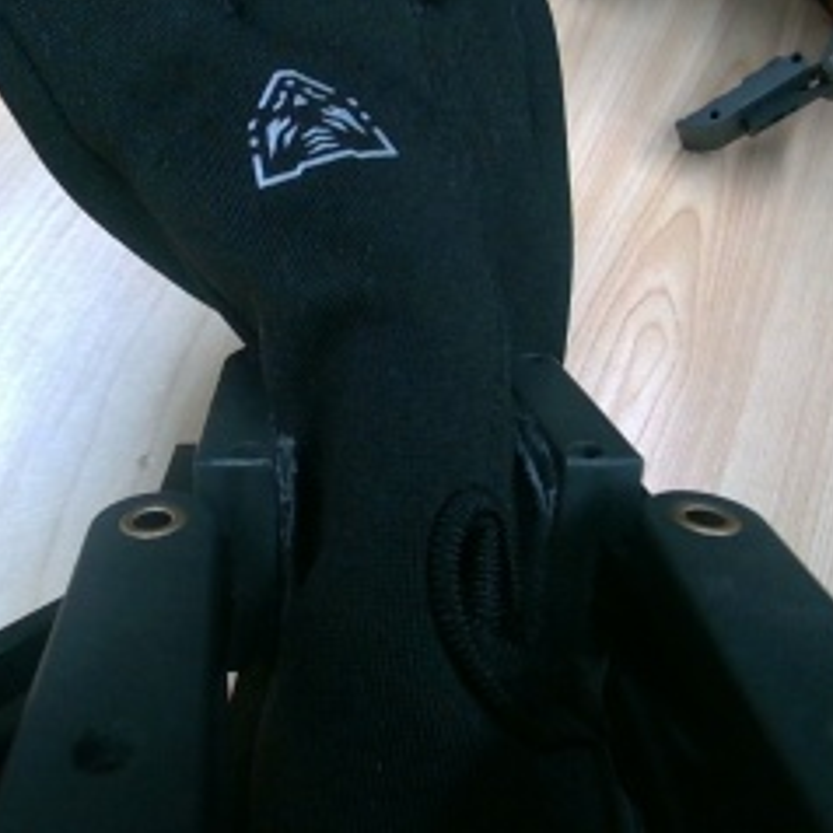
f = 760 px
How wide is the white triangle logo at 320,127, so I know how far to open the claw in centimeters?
1.5cm
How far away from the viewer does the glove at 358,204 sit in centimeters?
9.3cm
